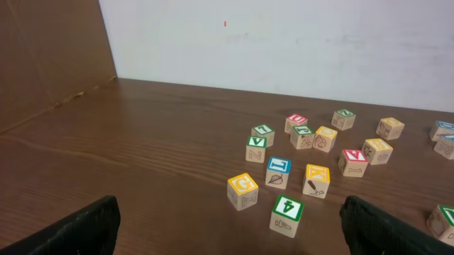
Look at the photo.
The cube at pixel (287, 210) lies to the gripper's right.
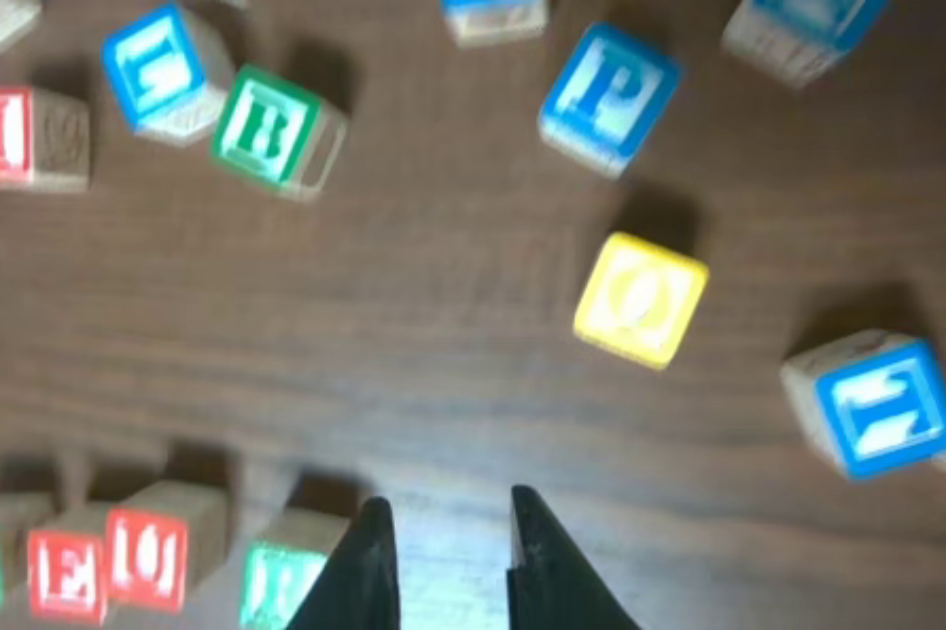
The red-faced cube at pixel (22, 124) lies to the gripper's left.
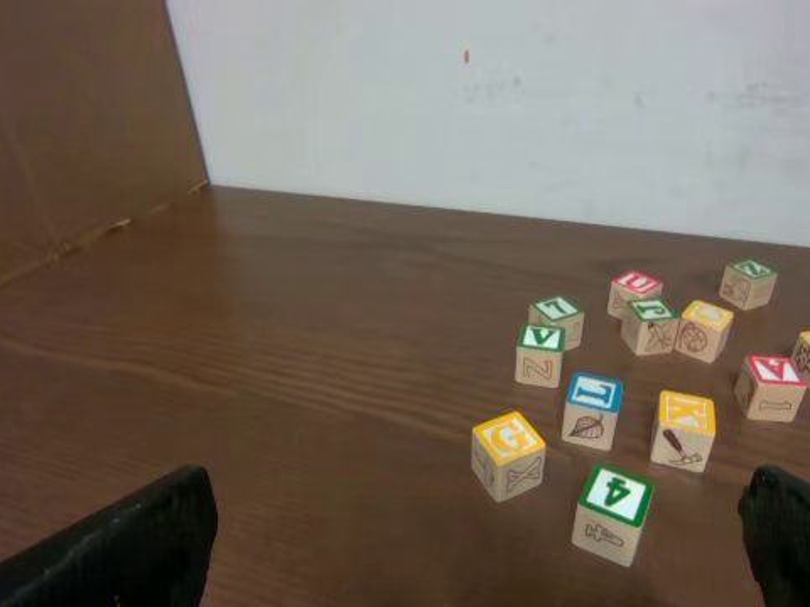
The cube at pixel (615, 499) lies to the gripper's right.
